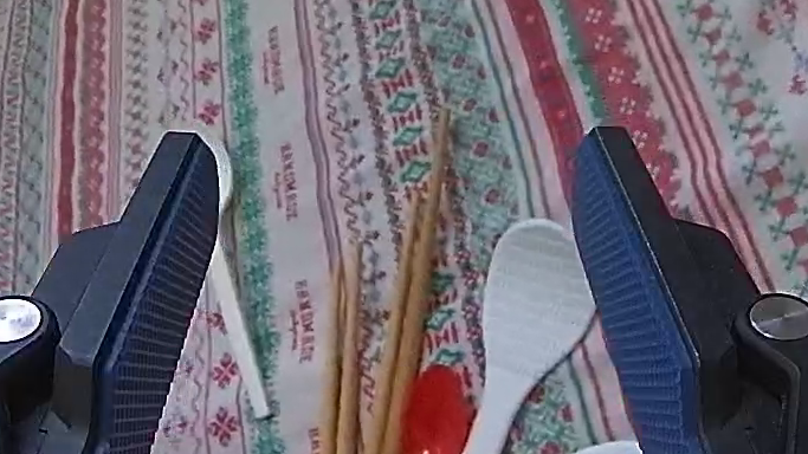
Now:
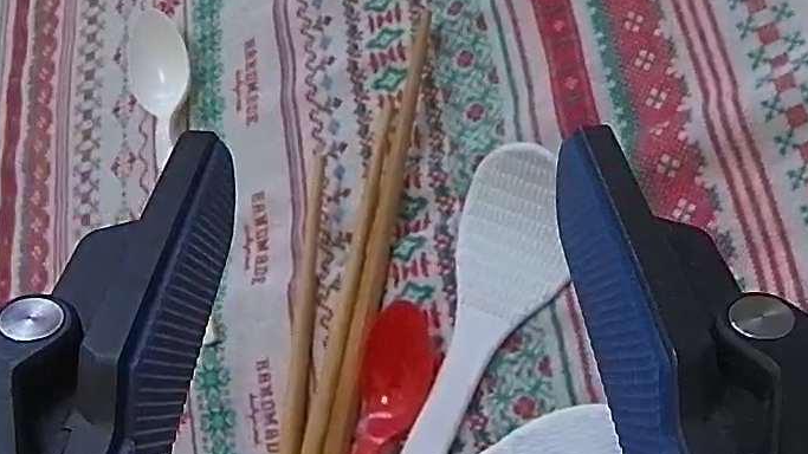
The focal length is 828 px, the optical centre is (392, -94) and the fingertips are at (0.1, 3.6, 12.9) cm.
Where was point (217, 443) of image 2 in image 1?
out of view
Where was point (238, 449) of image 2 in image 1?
out of view
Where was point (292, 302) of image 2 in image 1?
[338, 376]
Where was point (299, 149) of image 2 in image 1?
[337, 240]
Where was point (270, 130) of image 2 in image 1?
[309, 225]
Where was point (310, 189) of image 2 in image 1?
[349, 275]
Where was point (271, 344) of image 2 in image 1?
[320, 414]
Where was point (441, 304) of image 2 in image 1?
[472, 366]
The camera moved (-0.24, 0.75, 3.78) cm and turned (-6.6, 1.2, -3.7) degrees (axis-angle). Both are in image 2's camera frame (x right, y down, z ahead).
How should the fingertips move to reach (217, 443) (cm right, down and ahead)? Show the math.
Same point in image 1: out of view, so can't triangulate
Depth ≈ 25.4 cm
Right of the camera ≈ -6.5 cm
Down from the camera ≈ 19.9 cm
From the fingertips = (right, down, depth) − fingertips = (-6.5, 19.9, 25.4) − (0.1, 3.6, 12.9) = (-6.6, 16.3, 12.5) cm
Is that point where the fingertips would close? no
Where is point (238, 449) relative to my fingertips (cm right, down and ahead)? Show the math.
Same point in image 1: out of view, so can't triangulate
Depth ≈ 25.0 cm
Right of the camera ≈ -5.6 cm
Down from the camera ≈ 19.7 cm
From the fingertips = (right, down, depth) − fingertips = (-5.6, 19.7, 25.0) − (0.1, 3.6, 12.9) = (-5.7, 16.1, 12.1) cm
Is that point where the fingertips would close? no
